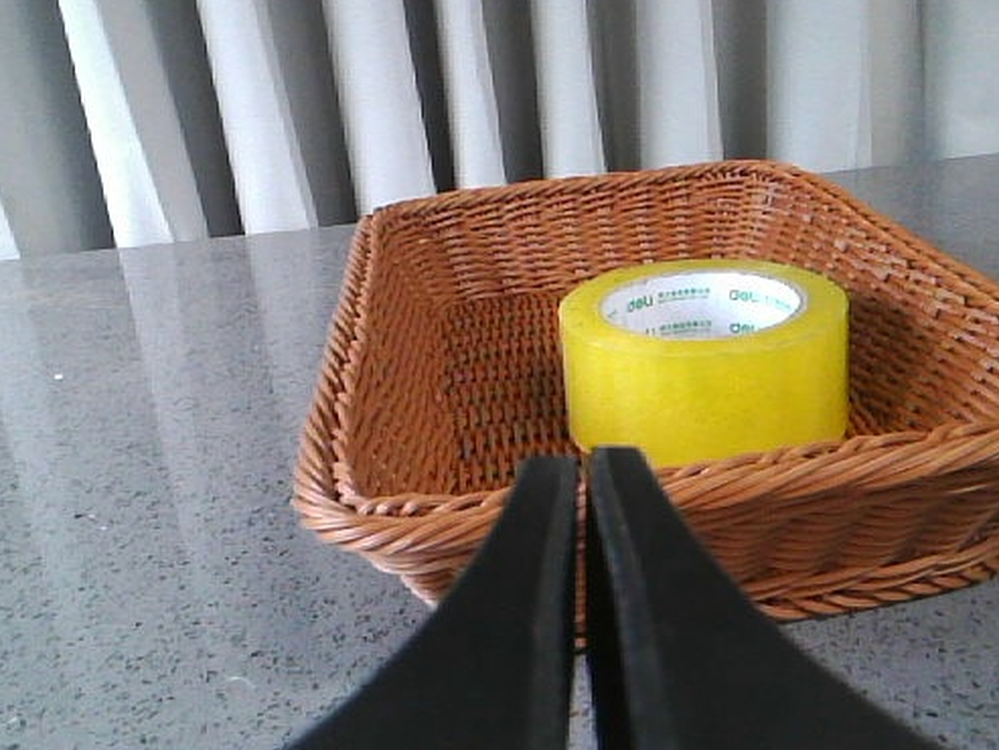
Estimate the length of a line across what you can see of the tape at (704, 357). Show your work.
True size ≈ 10.3 cm
Edge pixels: (563, 373), (846, 347)
Size in pixels = sqrt((846 - 563)^2 + (373 - 347)^2) = 284 px
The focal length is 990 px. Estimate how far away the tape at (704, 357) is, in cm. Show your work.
Distance from the camera = focal length * true size / size in pixels = 990 * 10.3 / 284 = 35.9 cm
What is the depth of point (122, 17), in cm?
68.7
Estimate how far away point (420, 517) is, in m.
0.236
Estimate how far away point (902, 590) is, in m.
0.295
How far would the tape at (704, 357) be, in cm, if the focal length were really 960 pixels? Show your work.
Distance from the camera = focal length * true size / size in pixels = 960 * 10.3 / 284 = 34.8 cm
